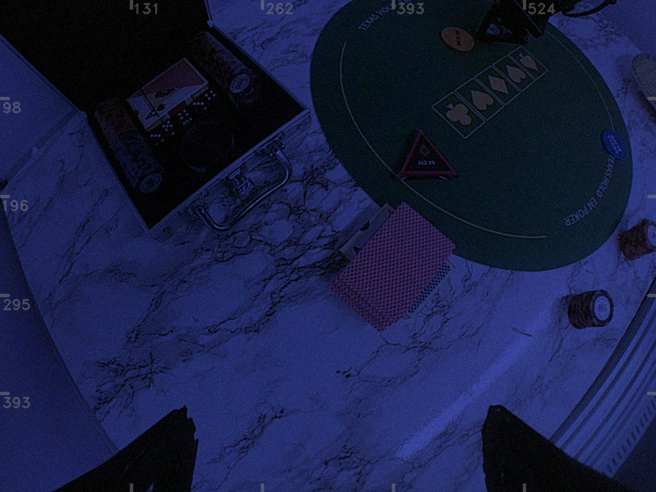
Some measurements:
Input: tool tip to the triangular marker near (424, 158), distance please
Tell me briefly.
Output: Looks like 30.9 centimetres.
